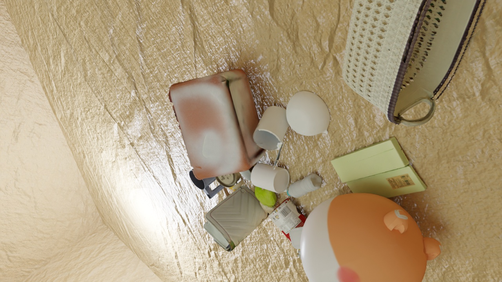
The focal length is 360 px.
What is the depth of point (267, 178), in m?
1.044
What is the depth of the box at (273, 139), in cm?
89.9
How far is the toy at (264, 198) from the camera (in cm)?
117.5
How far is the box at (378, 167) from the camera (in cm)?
82.2
